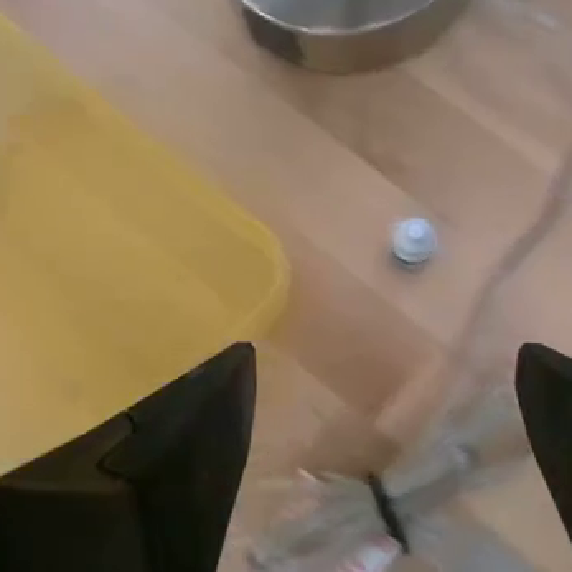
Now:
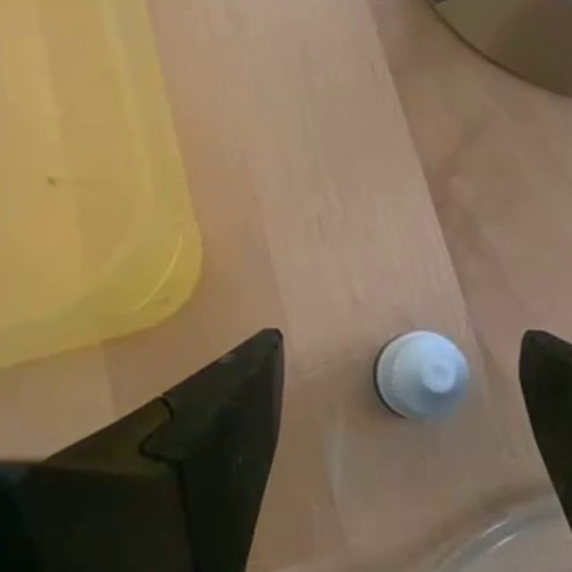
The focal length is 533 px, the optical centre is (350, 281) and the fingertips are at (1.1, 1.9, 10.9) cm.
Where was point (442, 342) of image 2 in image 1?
[414, 220]
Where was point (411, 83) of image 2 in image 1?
[317, 112]
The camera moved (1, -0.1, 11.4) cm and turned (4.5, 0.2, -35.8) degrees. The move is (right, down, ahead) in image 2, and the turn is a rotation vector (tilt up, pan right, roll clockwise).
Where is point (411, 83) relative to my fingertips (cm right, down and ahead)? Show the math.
In image 1: (317, 112)
Lens distortion: small
Without the rotation = (317, 112) rotated by (-4.5, -0.2, 35.8) degrees = (406, 166)
Shift in y = 166 - 83 = 83 px
Pixels from centre = 166 - 281 = -115 px
Depth = (focal length * move down - pixels from centre * move ahead) / shift = (533 * (-0.1) - (-115) * 11.4) / 83 = (-53.3 - (-1311)) / 83 = 1257.7 / 83 = 15.2 cm
Right of the camera = (x - centre x) * depth / focal length = (411 - 350) * 15.2 / 533 = 1.7 cm
Down from the camera = (y - centre y) * depth / focal length = (83 - 281) * 15.2 / 533 = -5.6 cm
From the fingertips = (right, down, depth) - fingertips = (1.7, -5.6, 15.2) - (1.1, 1.9, 10.9) = (0.6, -7.5, 4.3) cm
Would closing now pinch that exact spot? no
